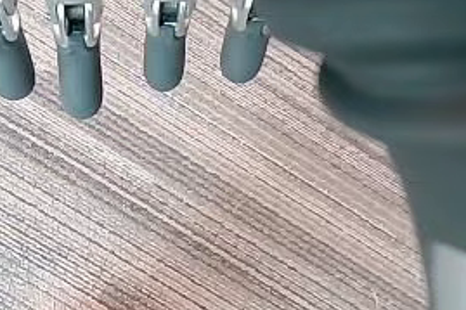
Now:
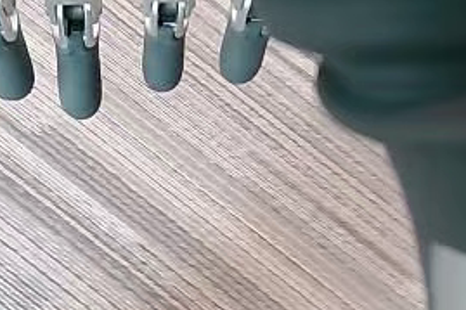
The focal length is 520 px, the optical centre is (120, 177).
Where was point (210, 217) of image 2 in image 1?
[222, 149]
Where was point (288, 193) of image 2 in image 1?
[301, 115]
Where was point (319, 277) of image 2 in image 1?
[338, 197]
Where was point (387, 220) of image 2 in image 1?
hidden
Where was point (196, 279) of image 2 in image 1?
[217, 214]
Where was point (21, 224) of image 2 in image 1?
[36, 177]
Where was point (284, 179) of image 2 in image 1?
[297, 101]
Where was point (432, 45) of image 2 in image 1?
on the gripper
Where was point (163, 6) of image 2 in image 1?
on the gripper
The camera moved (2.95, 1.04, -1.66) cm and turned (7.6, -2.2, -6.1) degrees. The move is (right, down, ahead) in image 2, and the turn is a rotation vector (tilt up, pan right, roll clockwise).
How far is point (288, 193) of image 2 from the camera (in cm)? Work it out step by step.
Same point in image 1: (301, 115)
Lens distortion: small
Corrected for the turn = (301, 115) rotated by (-7.6, 2.2, 6.1) degrees = (325, 205)
Parallax in x = 325 − 288 = 37 px
Pixels from centre = 325 − 120 = 205 px
Depth = (focal length × move right − pixels from centre × move ahead) ÷ parallax = (520 × 2.95 − 205 × (-1.66)) ÷ 37 = (1534 − (-340.3)) ÷ 37 = 1874.3 ÷ 37 = 50.7 cm
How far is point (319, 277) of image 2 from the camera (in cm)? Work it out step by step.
Same point in image 1: (338, 197)
Lens distortion: small
Corrected for the turn = (338, 197) rotated by (-7.6, 2.2, 6.1) degrees = (359, 293)
Parallax in x = 359 − 319 = 40 px
Pixels from centre = 359 − 120 = 239 px
Depth = (focal length × move right − pixels from centre × move ahead) ÷ parallax = (520 × 2.95 − 239 × (-1.66)) ÷ 40 = (1534 − (-396.74)) ÷ 40 = 1930.74 ÷ 40 = 48.3 cm
